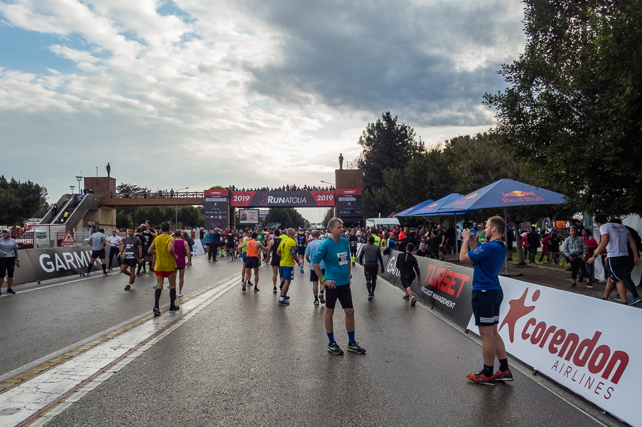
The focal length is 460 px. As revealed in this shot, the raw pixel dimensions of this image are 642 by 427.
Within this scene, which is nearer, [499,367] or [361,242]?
[499,367]

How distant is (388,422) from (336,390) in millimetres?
863

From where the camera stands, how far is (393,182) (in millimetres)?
38875

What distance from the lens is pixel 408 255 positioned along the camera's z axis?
10.6m

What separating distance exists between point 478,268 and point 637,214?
939 centimetres

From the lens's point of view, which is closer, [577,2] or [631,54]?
[631,54]

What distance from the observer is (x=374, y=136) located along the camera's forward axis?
68625mm

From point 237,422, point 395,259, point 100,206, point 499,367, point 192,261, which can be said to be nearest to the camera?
point 237,422

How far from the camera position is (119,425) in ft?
11.7

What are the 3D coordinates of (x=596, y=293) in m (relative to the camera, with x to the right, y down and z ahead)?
(6.47, 1.88, 10.73)

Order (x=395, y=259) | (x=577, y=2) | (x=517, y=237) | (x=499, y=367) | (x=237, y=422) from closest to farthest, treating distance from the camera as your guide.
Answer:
(x=237, y=422) < (x=499, y=367) < (x=577, y=2) < (x=395, y=259) < (x=517, y=237)

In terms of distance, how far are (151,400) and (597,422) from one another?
3.81 metres

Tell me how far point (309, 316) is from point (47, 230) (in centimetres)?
2298

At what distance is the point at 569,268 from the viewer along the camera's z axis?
1677 centimetres

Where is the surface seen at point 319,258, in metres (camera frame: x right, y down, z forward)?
(-0.03, 0.59, 6.11)

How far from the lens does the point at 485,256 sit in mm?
4695

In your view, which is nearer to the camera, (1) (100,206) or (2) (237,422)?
(2) (237,422)

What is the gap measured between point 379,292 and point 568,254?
5094 millimetres

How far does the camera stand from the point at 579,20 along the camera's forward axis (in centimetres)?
1173

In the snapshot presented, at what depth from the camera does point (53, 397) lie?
4176mm

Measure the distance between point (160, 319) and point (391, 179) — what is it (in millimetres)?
32937

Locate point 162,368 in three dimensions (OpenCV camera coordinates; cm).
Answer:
(-176, 172, 508)

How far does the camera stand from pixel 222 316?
326 inches
